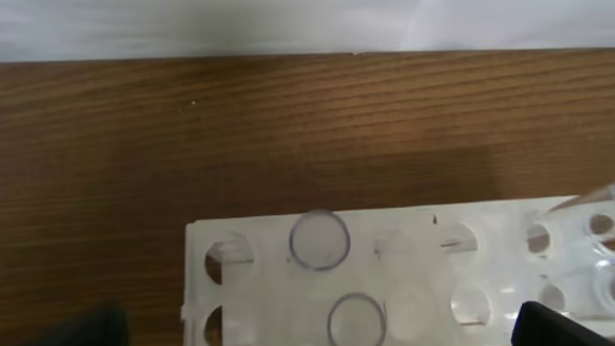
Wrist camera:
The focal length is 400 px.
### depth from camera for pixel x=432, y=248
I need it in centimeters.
Roughly 15.0 cm.

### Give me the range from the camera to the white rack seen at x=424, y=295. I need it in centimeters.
Roughly 14.5 cm.

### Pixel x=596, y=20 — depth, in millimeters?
Roughly 276 mm.

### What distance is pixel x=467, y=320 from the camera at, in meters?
Roughly 0.144 m.

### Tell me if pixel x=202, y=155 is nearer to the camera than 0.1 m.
No.

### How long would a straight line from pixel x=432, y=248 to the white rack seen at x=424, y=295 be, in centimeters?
Roughly 1.8 cm.

